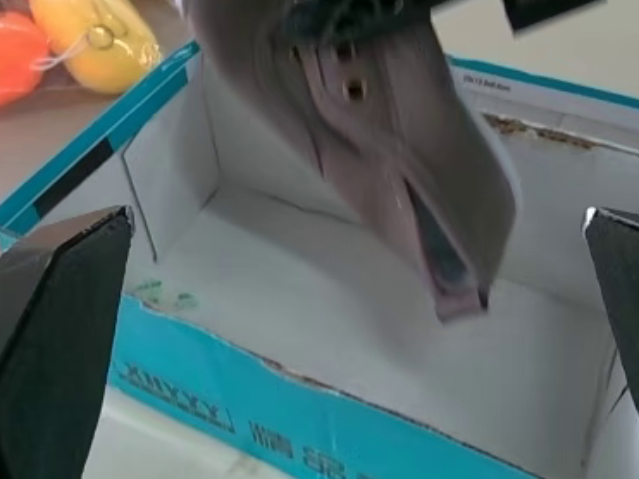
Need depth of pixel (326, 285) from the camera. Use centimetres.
approximately 30.1 centimetres

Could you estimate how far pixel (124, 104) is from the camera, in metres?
approximately 0.273 metres

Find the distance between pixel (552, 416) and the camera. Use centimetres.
approximately 25.6 centimetres

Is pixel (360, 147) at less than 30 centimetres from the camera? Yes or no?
yes

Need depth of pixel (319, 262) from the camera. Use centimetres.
approximately 30.9 centimetres

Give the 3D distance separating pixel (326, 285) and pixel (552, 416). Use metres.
approximately 0.105 metres

